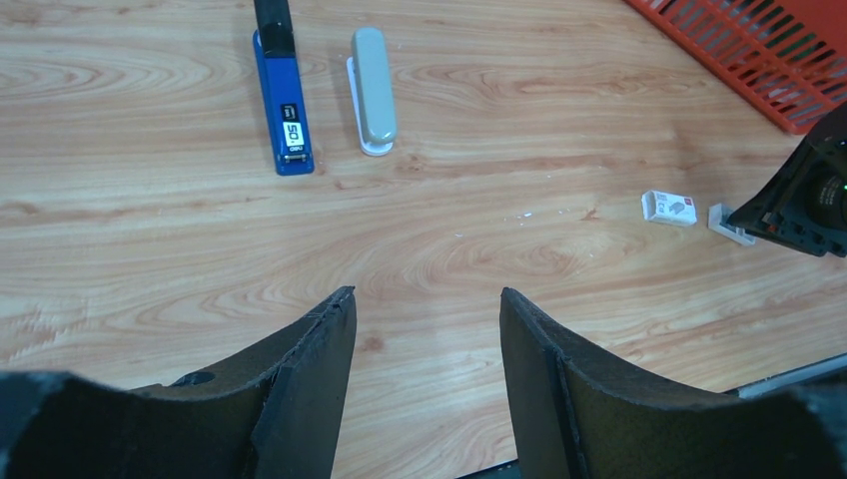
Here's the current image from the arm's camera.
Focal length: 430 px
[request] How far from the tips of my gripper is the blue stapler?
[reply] Approximately 29.8 centimetres
